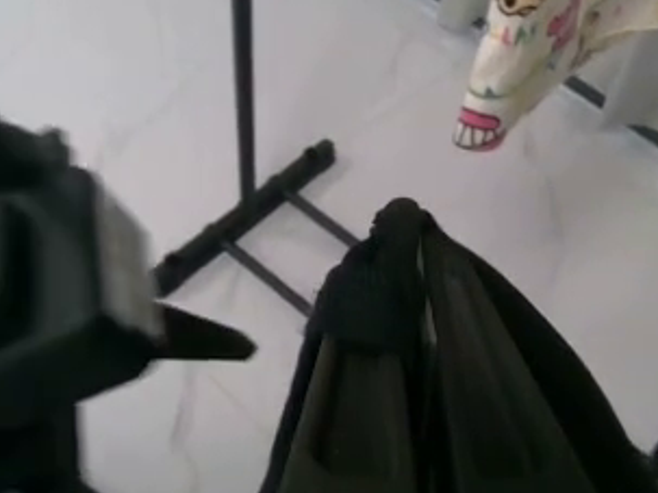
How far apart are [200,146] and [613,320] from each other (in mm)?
736

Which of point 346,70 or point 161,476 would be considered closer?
point 161,476

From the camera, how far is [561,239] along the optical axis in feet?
3.798

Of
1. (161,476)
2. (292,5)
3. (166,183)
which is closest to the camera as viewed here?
(161,476)

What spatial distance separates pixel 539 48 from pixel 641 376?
2.390 feet

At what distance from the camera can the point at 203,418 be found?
3.102 feet

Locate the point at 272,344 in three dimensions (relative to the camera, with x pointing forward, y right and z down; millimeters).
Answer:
(1020, -82, 142)

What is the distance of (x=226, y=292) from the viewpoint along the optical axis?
3.483 ft

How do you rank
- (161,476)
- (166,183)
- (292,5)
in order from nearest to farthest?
(161,476)
(166,183)
(292,5)

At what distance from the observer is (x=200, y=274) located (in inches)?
42.40

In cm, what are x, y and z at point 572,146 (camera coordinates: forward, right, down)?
(128.1, 44.3, -18.1)

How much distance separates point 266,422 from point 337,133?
0.550 metres

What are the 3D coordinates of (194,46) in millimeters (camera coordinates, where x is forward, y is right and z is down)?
(1367, -258, -381)

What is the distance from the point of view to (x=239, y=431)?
0.938 metres

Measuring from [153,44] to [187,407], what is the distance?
74.3 centimetres

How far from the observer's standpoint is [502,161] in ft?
4.109

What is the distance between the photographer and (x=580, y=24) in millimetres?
485

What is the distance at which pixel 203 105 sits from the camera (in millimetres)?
1283

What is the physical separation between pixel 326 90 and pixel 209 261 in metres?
0.434

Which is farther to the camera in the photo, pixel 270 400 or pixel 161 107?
pixel 161 107

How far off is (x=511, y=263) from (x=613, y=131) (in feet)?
1.245

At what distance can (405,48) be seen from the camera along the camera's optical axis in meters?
1.404

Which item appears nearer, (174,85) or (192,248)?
(192,248)
